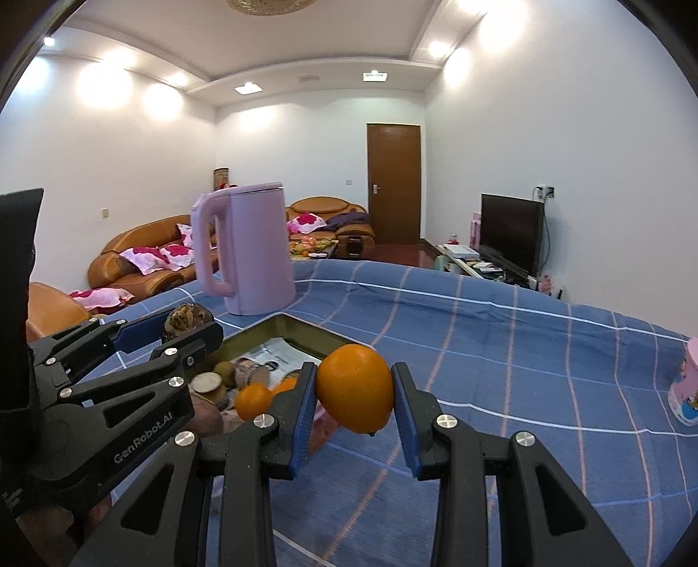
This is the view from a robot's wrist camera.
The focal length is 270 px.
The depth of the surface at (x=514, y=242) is 5 feet.
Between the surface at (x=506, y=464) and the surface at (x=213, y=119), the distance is 17 feet.
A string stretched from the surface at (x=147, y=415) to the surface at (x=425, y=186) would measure 15 feet.
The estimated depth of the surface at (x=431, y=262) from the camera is 11 feet.
